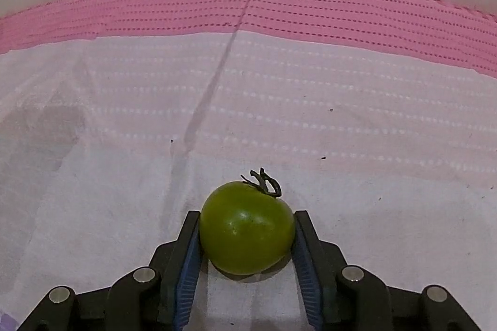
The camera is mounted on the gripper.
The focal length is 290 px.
gripper aperture needed for the green fruit, in mm? Roughly is fine.
=> Around 35 mm.
Give me the depth of the green fruit. In mm, please. Roughly is fine.
=> Around 97 mm.
